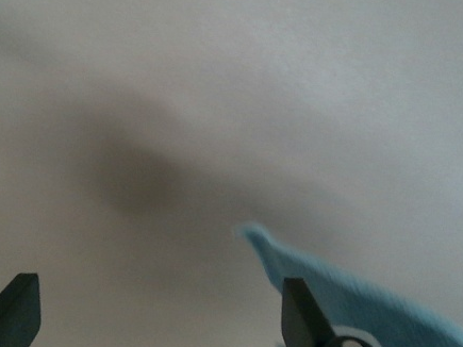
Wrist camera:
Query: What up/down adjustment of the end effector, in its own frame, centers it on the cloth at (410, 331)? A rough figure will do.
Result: 21 millimeters down
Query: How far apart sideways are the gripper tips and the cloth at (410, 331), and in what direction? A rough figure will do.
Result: 108 millimeters right
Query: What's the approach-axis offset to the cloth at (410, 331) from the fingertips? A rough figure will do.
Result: around 13 millimeters
